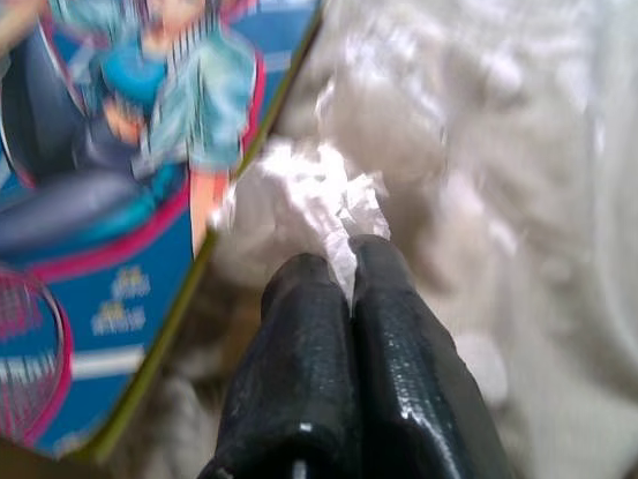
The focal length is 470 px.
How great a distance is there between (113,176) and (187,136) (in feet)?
0.089

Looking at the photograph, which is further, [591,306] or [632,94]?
[632,94]

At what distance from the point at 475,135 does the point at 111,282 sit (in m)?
0.144

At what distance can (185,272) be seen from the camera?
0.131m

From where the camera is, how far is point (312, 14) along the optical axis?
18.8 cm

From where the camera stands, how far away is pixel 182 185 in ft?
0.478

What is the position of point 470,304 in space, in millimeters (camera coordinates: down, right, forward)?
(21, 48, 149)

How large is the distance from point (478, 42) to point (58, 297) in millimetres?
197

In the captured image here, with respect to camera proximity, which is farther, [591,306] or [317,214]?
[591,306]

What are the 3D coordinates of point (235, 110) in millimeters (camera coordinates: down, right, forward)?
(-45, -29, 161)

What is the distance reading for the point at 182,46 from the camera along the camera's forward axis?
17.3cm

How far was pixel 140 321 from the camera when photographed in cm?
12.6

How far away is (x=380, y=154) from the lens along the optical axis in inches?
6.19

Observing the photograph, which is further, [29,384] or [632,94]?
[632,94]

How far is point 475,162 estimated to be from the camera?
0.179 meters

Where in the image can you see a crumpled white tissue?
(305, 197)

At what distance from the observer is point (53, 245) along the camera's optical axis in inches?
5.31

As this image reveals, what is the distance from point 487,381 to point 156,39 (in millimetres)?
166
